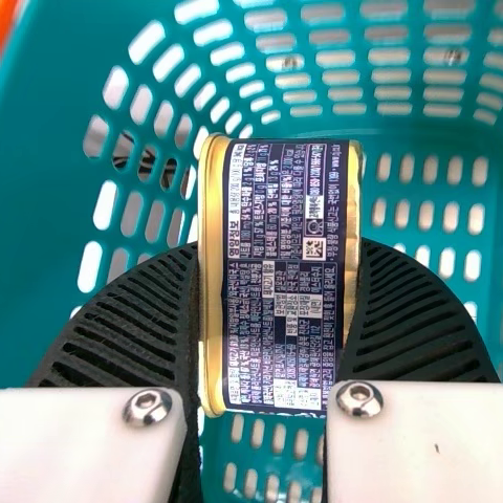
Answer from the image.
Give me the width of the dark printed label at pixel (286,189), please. 3.4 centimetres.
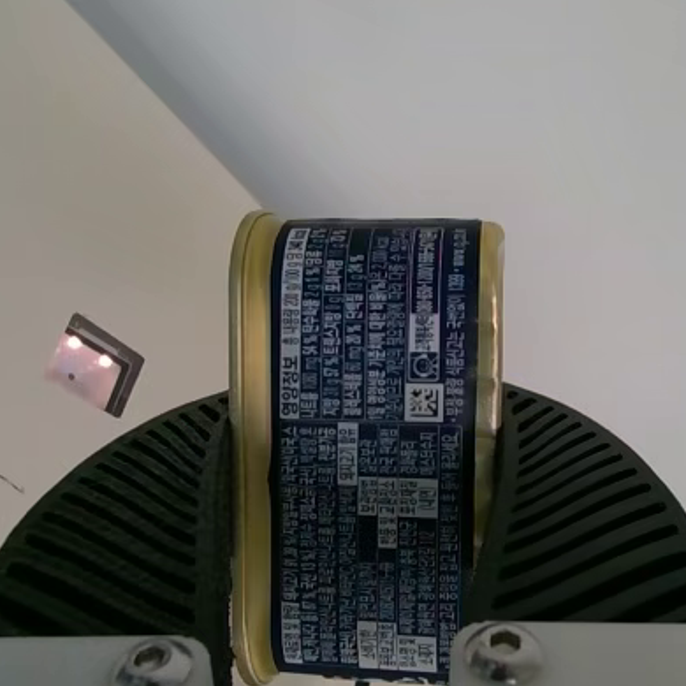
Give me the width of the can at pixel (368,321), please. 4.4 centimetres.
